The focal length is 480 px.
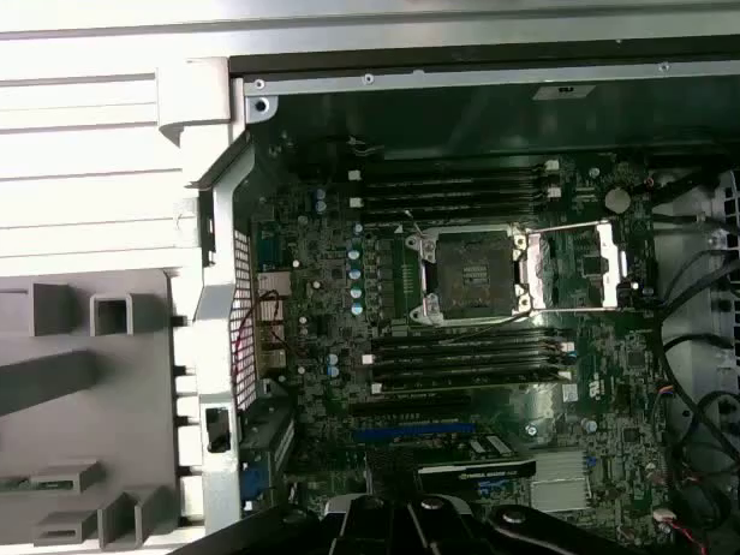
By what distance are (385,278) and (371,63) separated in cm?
17.1

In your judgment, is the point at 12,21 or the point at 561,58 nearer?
the point at 561,58

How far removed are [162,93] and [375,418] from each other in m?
0.257

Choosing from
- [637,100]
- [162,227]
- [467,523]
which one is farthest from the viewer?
[162,227]

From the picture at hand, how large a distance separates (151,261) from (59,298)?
2.83 inches

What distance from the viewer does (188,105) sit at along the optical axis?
0.700 ft

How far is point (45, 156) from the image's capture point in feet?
1.246

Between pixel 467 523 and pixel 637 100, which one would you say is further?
pixel 637 100

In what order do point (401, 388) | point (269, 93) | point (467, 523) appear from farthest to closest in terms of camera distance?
point (401, 388), point (269, 93), point (467, 523)

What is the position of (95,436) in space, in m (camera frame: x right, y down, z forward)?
(-0.215, 0.125, 0.365)

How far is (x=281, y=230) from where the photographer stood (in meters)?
0.362

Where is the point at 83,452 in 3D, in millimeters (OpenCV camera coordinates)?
(-224, 137, 364)

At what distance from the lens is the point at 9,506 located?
1.179 feet

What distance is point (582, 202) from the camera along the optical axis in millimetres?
372

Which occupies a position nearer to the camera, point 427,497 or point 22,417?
point 427,497

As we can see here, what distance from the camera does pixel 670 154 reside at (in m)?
0.389

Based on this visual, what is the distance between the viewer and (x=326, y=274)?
362 millimetres

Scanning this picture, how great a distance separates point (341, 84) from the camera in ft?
0.710

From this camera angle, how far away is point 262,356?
13.40 inches

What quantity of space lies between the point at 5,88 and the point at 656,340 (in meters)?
0.556

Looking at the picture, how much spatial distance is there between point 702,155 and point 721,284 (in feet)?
0.345

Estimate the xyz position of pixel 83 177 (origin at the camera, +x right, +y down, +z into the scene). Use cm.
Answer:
(-23.2, -8.1, 38.0)

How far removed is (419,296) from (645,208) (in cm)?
19.1
